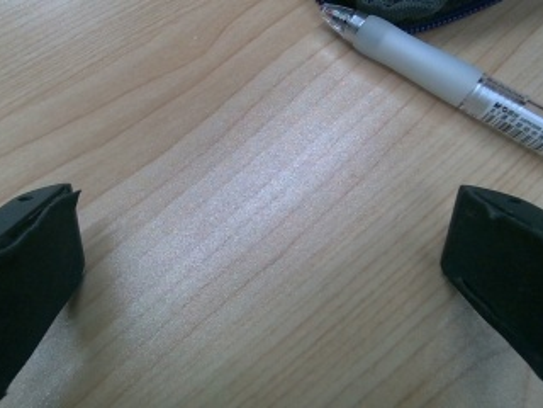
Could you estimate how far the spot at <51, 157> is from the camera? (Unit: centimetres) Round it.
10 cm.
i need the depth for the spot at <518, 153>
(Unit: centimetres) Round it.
12 cm.
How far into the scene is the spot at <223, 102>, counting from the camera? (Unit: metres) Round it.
0.12 m.
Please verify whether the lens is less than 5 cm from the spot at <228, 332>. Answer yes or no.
No.
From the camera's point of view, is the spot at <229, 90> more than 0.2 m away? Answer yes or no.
No.
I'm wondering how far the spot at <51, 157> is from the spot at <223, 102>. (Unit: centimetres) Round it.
5 cm.
